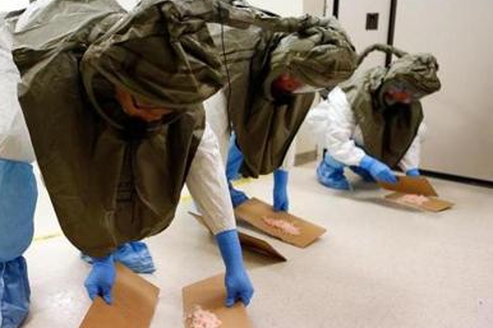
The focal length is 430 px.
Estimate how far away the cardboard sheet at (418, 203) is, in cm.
195.3
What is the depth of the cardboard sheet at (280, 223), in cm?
167.1
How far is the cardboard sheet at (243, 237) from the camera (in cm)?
144.4
